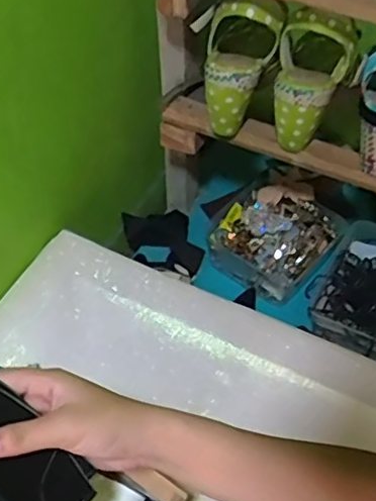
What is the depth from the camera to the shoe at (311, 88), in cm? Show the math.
Opposite edges: (332, 13), (286, 151)
Real size parallel to the image plane ≈ 15.8 cm
Size in pixels = √((332 - 286)² + (151 - 13)²) = 145 px
Focal length ≈ 620 px
Distance from the camera = focal length × real size / size in pixels = 620 × 15.8 / 145 = 67.6 cm
